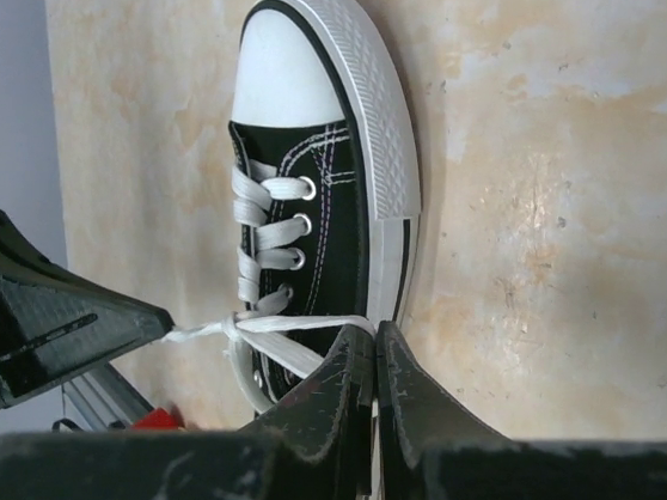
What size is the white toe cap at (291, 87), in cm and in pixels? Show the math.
Actual size ≈ 3.6 cm
Edge pixels: (286, 127), (299, 28)
Size in pixels = √((299 − 286)² + (127 − 28)²) = 100 px
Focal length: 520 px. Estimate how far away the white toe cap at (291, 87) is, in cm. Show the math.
Distance from the camera = focal length × actual size / size in pixels = 520 × 3.6 / 100 = 18.7 cm
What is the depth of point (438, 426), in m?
0.08
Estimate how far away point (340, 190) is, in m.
0.20
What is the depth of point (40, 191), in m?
0.60
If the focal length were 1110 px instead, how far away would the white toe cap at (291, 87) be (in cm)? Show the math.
Distance from the camera = focal length × actual size / size in pixels = 1110 × 3.6 / 100 = 40.0 cm
